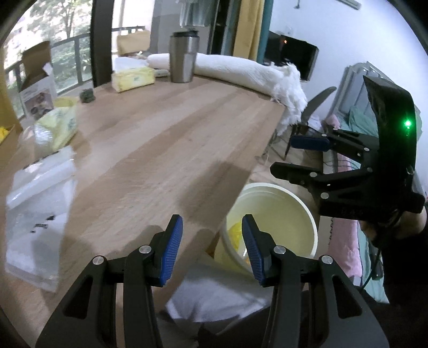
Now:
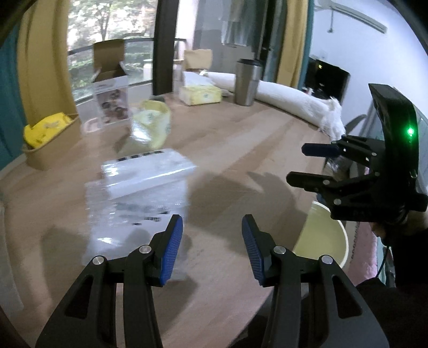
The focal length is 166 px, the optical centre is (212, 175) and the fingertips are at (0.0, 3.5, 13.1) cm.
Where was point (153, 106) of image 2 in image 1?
[62, 102]
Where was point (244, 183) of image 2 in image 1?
[139, 173]
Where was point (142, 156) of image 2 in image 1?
[41, 160]
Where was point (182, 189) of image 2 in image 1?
[66, 191]
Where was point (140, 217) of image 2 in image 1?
[34, 225]
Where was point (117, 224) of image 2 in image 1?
[19, 234]
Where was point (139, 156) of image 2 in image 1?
[39, 161]
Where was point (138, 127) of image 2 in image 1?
[40, 130]
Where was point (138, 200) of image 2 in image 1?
[33, 207]
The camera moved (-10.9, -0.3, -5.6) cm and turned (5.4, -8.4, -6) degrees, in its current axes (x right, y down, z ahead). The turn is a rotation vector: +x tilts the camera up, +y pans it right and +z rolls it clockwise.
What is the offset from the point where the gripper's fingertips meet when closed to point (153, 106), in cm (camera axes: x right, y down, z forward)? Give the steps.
Match in image 1: (62, 102)
Lens distortion: too large to triangulate
Depth by eye ≈ 28.7 cm
Right of the camera ≈ -11.4 cm
Down from the camera ≈ -13.3 cm
From the fingertips = (right, down, depth) - fingertips = (-11.4, -13.3, 28.7) - (0.0, 3.5, 13.1) = (-11.4, -16.8, 15.6) cm
Would the fingertips close on that exact spot? no
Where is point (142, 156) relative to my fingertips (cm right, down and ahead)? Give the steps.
Match in image 1: (41, 160)
Lens distortion: too large to triangulate
Depth by eye ≈ 22.1 cm
Right of the camera ≈ -10.0 cm
Down from the camera ≈ -2.7 cm
From the fingertips = (right, down, depth) - fingertips = (-10.0, -2.7, 22.1) - (0.0, 3.5, 13.1) = (-10.0, -6.2, 9.0) cm
Would the fingertips close on that exact spot? no
